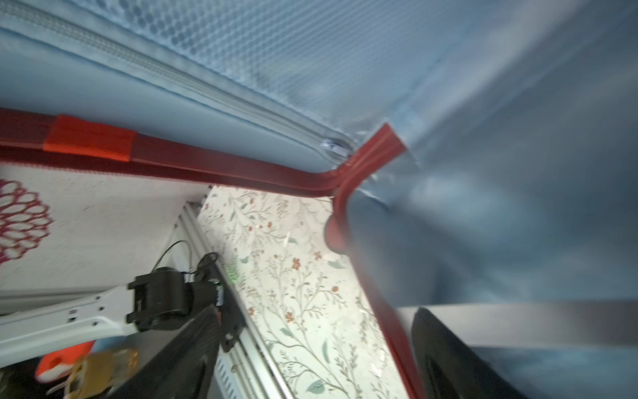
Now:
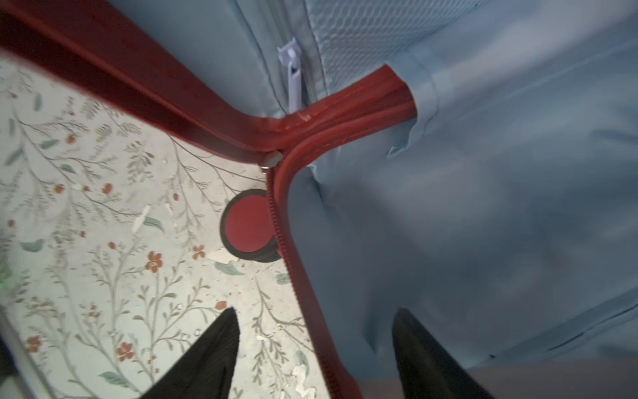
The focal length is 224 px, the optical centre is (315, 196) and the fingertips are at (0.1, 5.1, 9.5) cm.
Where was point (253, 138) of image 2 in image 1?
[321, 183]
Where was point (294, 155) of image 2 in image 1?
[344, 187]
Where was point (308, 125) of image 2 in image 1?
[351, 168]
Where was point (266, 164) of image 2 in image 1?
[332, 195]
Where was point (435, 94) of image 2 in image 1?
[413, 132]
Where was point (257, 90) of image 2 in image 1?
[317, 162]
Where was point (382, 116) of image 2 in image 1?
[387, 152]
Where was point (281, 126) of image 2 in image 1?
[337, 173]
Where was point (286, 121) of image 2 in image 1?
[340, 169]
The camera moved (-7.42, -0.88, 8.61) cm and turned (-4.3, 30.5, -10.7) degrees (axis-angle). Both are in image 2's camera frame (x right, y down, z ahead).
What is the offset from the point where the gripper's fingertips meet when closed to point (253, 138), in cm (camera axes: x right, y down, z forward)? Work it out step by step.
Same point in image 1: (321, 183)
Lens distortion: small
Corrected for the turn = (321, 183) rotated by (4.3, -30.5, 10.7) degrees = (196, 152)
Shift in x = 196 - 253 = -57 px
Pixels from centre = 196 - 315 = -119 px
Depth = (focal length * move right - pixels from centre * move ahead) / shift = (224 * (-7.42) - (-119) * 8.61) / (-57) = (-1662.08 - (-1024.59)) / (-57) = -637.49 / (-57) = 11.2 cm
Right of the camera ~ -3.1 cm
Down from the camera ~ -2.7 cm
Offset = (right, down, depth) - fingertips = (-3.1, -2.7, 11.2) - (0.1, 5.1, 9.5) = (-3.2, -7.8, 1.7) cm
Is that point where the fingertips would close? no
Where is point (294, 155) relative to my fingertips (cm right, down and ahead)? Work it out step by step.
Same point in image 1: (344, 187)
Lens distortion: small
Corrected for the turn = (344, 187) rotated by (4.3, -30.5, 10.7) degrees = (223, 162)
Shift in x = 223 - 294 = -71 px
Pixels from centre = 223 - 315 = -92 px
Depth = (focal length * move right - pixels from centre * move ahead) / shift = (224 * (-7.42) - (-92) * 8.61) / (-71) = (-1662.08 - (-792.12)) / (-71) = -869.96 / (-71) = 12.3 cm
Right of the camera = (x - centre x) * depth / focal length = (294 - 315) * 12.3 / 224 = -1.2 cm
Down from the camera = (y - centre y) * depth / focal length = (155 - 196) * 12.3 / 224 = -2.3 cm
Offset = (right, down, depth) - fingertips = (-1.2, -2.3, 12.3) - (0.1, 5.1, 9.5) = (-1.3, -7.4, 2.8) cm
Is that point where the fingertips would close? no
